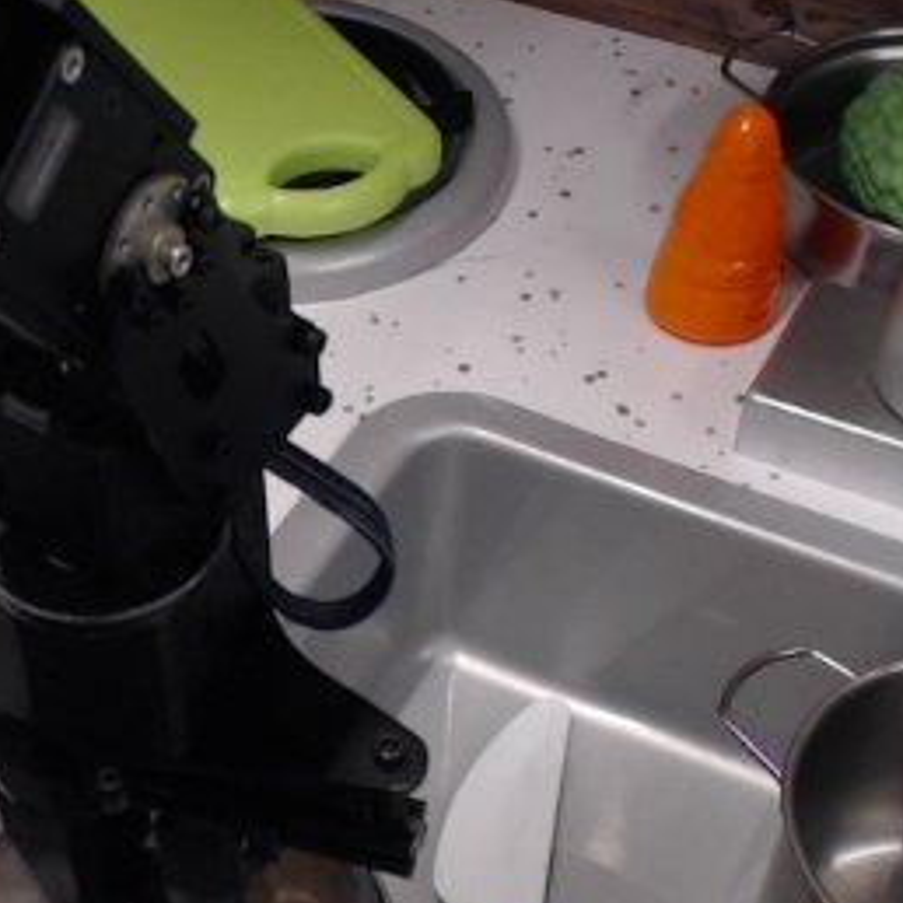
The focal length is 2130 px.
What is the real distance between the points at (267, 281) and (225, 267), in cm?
3.1
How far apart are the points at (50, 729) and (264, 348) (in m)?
0.09
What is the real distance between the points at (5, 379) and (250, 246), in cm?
4.2
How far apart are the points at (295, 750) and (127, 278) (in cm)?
11.2
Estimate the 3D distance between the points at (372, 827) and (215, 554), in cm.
6.6
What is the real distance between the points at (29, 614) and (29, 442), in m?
0.03
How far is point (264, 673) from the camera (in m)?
0.36
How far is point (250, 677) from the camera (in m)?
0.36
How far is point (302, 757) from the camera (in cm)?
34.6
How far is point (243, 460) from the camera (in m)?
0.31
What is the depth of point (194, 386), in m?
0.28
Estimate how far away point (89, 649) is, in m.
0.33
